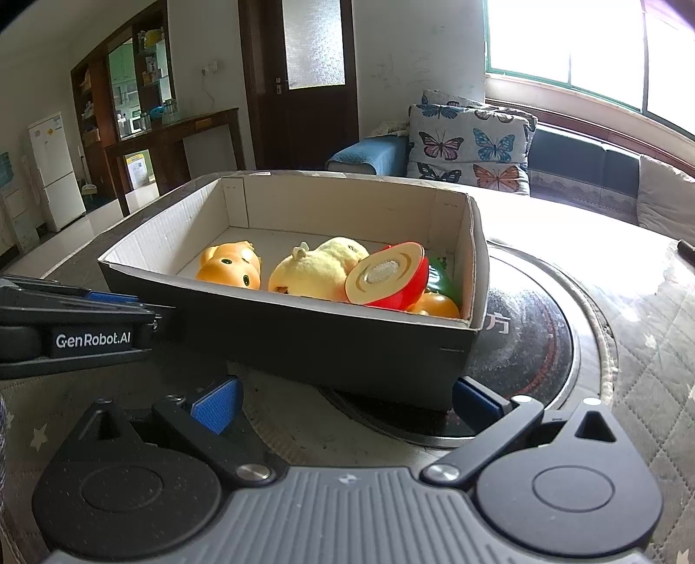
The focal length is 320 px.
> Between the surface at x=328, y=196 and the dark wooden door at x=300, y=78, which is at greater depth? Format: JSON
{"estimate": "dark wooden door at x=300, y=78"}
> Let me know the depth of the surface at x=134, y=165. Answer in inches. Format: JSON
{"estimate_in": 126.8}
> Camera-wise, the surface at x=530, y=242 or the surface at x=221, y=249, which is closer? Format: JSON
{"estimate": "surface at x=221, y=249"}
